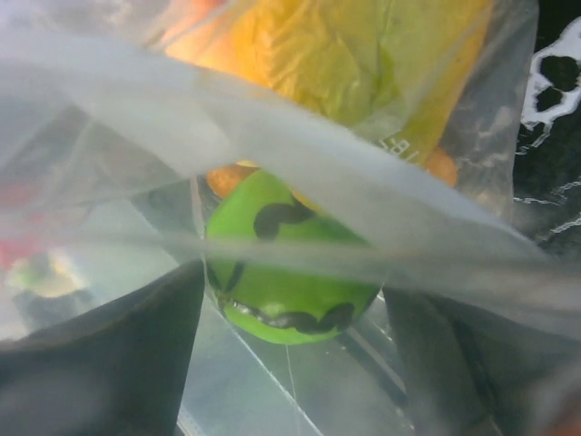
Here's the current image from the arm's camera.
depth of the surface at 382,31: 14.8cm
depth of the surface at 520,415: 6.2cm
sensor-to-surface at 536,366 distance: 5.4cm
the surface at 94,385–the surface at 515,190 distance: 18.0cm
the surface at 520,415 / the surface at 511,327 distance: 2.3cm
real distance the surface at 290,331 to the surface at 536,366: 8.2cm
camera-to-surface at 515,190 distance: 16.7cm
